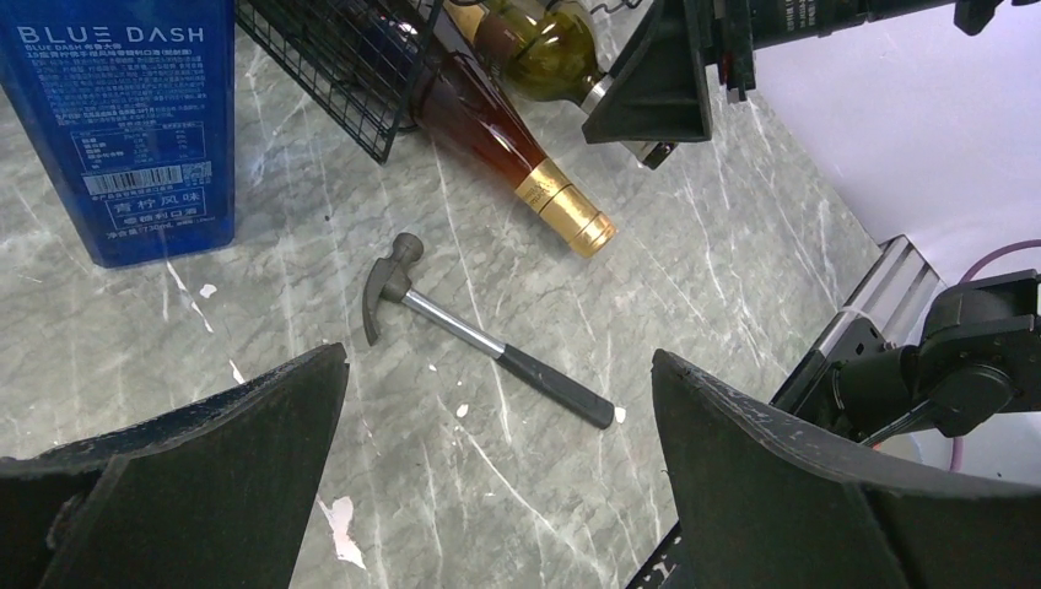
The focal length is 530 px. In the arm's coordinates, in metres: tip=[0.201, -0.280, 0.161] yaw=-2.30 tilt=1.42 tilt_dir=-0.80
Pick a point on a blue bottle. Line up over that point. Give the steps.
Blue bottle: at (116, 123)
Going straight down, the gripper lands at: (374, 460)
Error right in the image ≈ -0.121 m
Error up in the image ≈ 0.073 m
Image right, in the arm's axes = (cos(yaw), sin(yaw)) = (cos(-2.30), sin(-2.30)) = (-0.666, -0.746)
Image up, in the arm's axes = (-sin(yaw), cos(yaw)) = (0.746, -0.666)
Move = error right · image right + error up · image up = -0.121 · (-0.666, -0.746) + 0.073 · (0.746, -0.666) = (0.135, 0.042) m
New position = tip + move = (0.201, -0.280) + (0.135, 0.042) = (0.336, -0.238) m
Length of the move = √(0.135² + 0.042²) = 0.141 m
Lined up before moving (within 0.02 m)? 0.141 ≥ 0.02, so no
